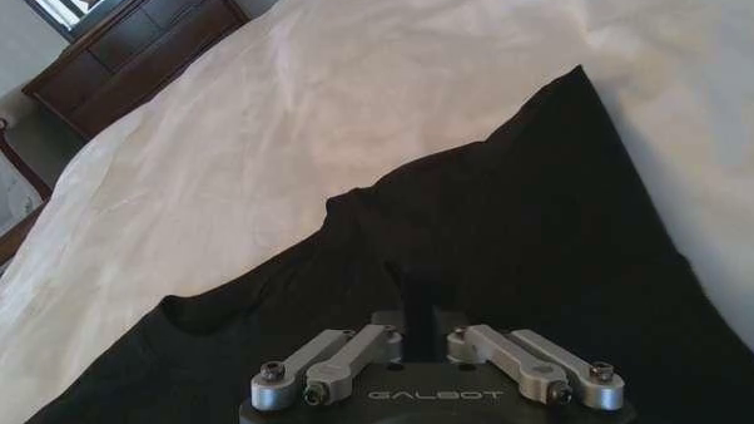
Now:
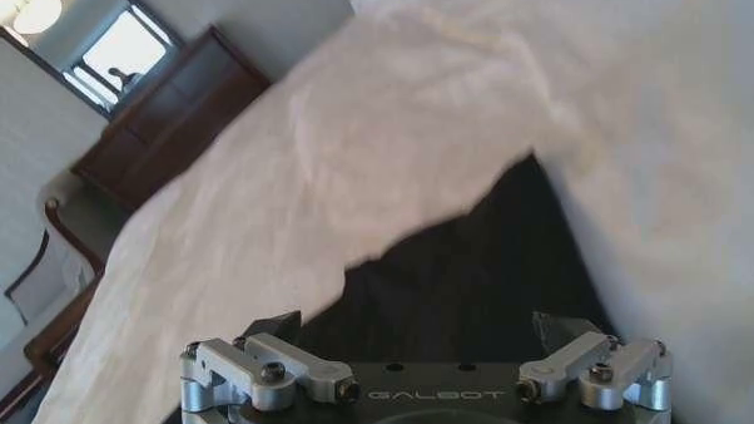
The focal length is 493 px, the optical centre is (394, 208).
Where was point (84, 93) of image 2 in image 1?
[45, 9]
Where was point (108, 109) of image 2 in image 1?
[69, 29]
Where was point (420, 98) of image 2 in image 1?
[426, 25]
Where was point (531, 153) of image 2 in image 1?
[579, 70]
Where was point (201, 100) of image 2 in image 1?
[173, 32]
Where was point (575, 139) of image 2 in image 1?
[631, 63]
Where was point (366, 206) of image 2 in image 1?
[356, 136]
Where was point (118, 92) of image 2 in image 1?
[83, 14]
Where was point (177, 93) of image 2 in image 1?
[147, 20]
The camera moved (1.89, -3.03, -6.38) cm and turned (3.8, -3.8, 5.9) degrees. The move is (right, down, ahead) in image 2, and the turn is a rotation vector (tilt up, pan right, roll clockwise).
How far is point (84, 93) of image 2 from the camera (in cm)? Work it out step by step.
In image 1: (45, 9)
Lens distortion: small
Without the rotation = (45, 9) rotated by (-3.8, 3.8, -5.9) degrees = (83, 86)
Parallax in y = 86 - 93 = -7 px, too small to triangulate
Depth by eye ≈ 300.7 cm
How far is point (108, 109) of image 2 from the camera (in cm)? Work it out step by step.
In image 1: (69, 29)
Lens distortion: small
Without the rotation = (69, 29) rotated by (-3.8, 3.8, -5.9) degrees = (106, 102)
Parallax in y = 102 - 109 = -7 px, too small to triangulate
Depth by eye ≈ 308.3 cm
